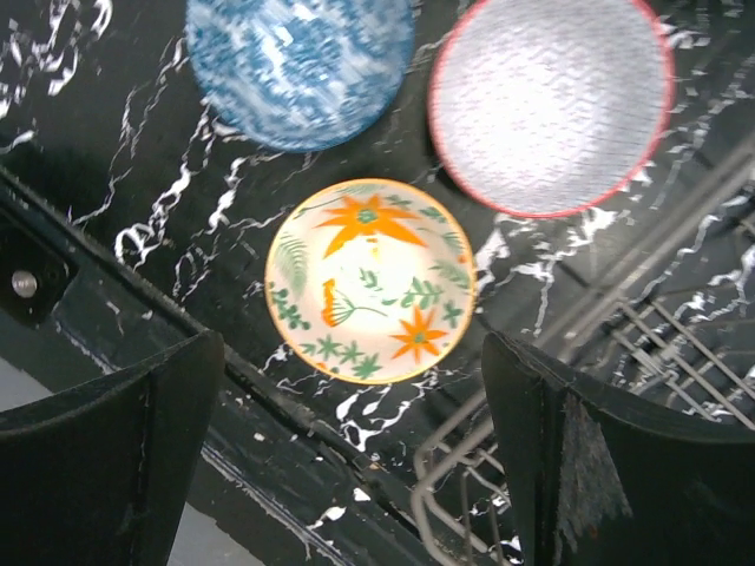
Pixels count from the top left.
How close are the fingertips to the orange floral bowl at (371, 283), distance-wise?
A. 6.5 in B. 4.1 in C. 10.3 in D. 16.2 in
A.
How far is the blue bowl at (300, 73) in front of your fingers, counting only the direction they point?
A. 3.7 in B. 1.8 in C. 7.9 in
C.
Determine whether the blue bowl at (300, 73) is positioned to the right of the gripper in the frame.
A. Yes B. No
B.
